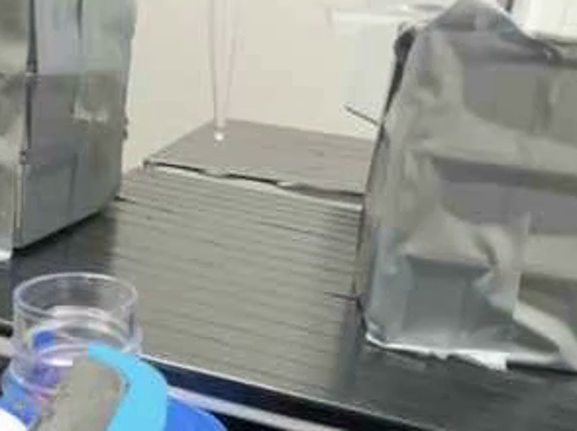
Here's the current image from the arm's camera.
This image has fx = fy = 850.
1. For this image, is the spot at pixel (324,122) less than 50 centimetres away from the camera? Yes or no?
no
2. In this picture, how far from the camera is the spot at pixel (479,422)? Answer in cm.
It's about 25.9 centimetres away.
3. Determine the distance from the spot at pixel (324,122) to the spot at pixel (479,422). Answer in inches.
They're about 34.9 inches apart.
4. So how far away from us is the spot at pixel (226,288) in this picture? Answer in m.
Depth: 0.342 metres.
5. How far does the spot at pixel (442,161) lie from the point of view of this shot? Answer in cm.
That's 29.2 centimetres.
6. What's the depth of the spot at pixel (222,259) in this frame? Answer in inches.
The spot at pixel (222,259) sits about 14.8 inches away.
